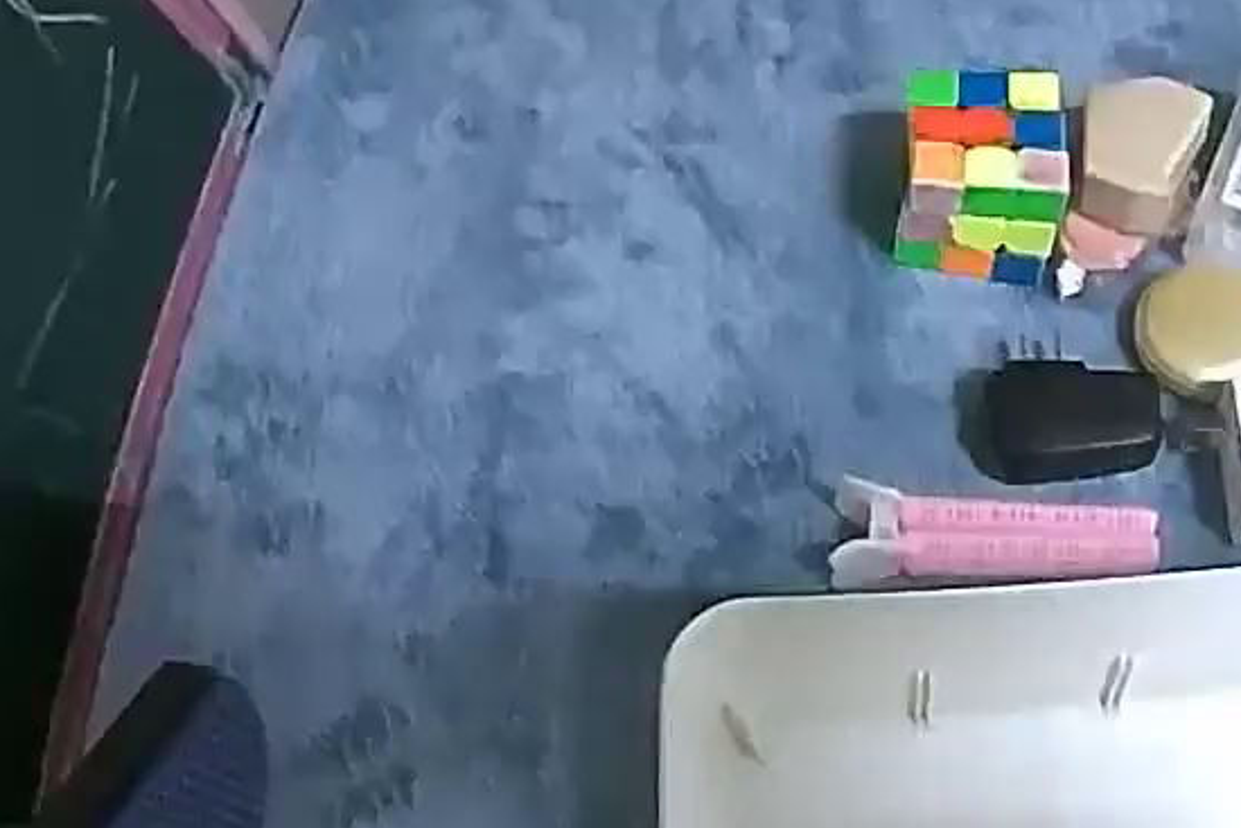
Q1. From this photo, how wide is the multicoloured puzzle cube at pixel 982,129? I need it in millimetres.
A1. 55 millimetres

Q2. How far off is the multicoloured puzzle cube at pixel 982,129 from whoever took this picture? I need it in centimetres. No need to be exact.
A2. 47 centimetres

